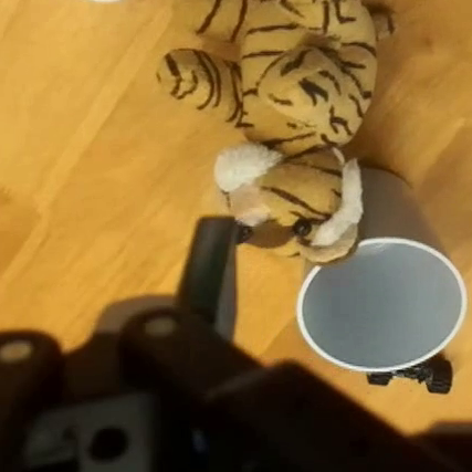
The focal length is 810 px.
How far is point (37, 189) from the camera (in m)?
0.432
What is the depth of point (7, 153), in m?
0.421
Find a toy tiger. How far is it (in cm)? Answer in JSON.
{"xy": [293, 92], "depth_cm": 29.3}
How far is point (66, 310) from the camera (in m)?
0.473
